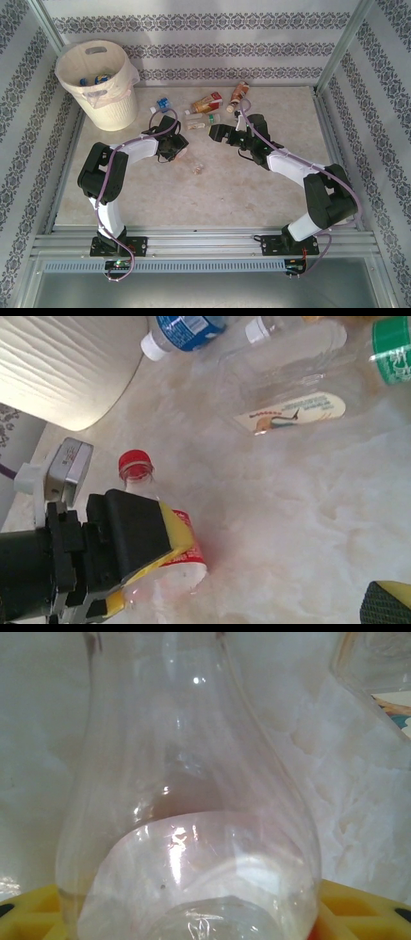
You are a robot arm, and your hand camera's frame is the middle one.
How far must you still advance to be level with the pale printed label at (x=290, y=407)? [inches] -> Around 6.8 in to go.
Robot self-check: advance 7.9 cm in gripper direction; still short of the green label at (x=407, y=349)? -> yes
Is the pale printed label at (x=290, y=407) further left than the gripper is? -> no
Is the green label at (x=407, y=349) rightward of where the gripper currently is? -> yes
